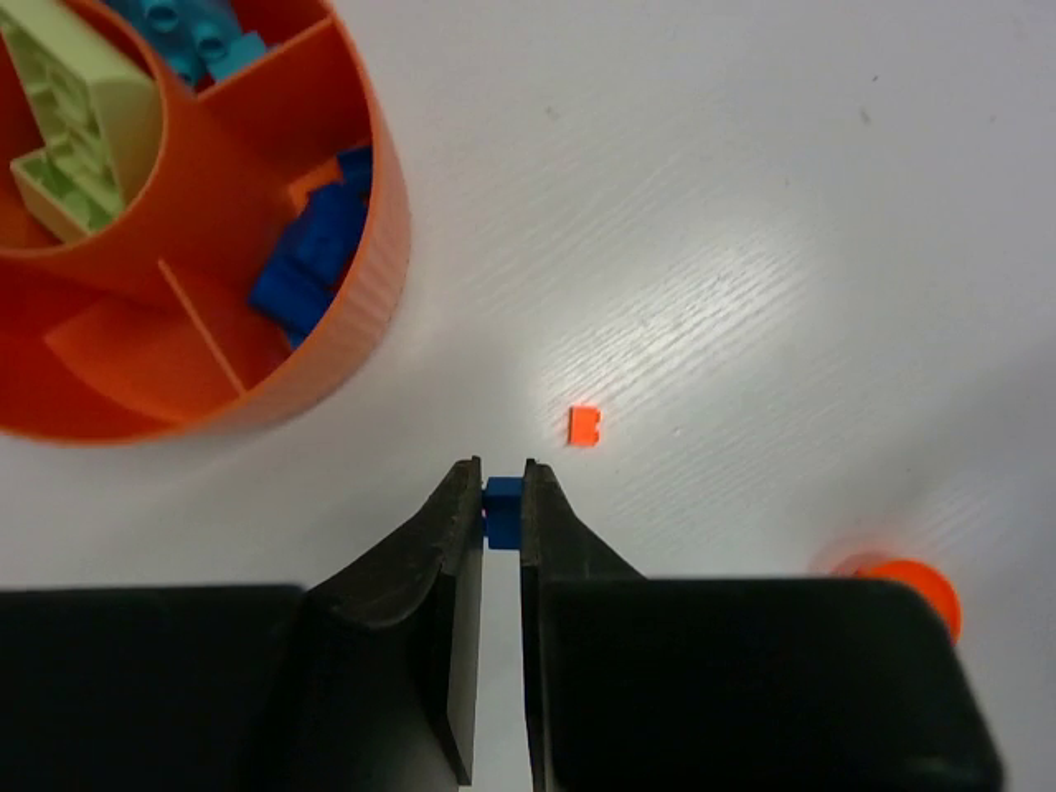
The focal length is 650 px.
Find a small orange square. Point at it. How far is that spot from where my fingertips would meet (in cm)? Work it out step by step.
Where the fingertips would meet: at (504, 477), depth ≈ 14.9 cm
Small orange square: at (583, 428), depth ≈ 26.2 cm
Forward = object depth - fingertip depth = 26.2 - 14.9 = 11.3 cm
Right of the fingertips ≈ 2.7 cm
Down from the fingertips ≈ -0.6 cm
Total distance = √(forward² + right² + down²) = √(11.3² + 2.7² + (-0.6)²) = 11.6 cm
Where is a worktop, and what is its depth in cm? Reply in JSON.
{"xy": [743, 198], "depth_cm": 27.0}
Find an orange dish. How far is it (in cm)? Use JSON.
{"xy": [378, 248], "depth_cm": 18.1}
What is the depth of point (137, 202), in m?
0.143
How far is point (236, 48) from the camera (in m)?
0.204
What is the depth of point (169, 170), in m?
0.147
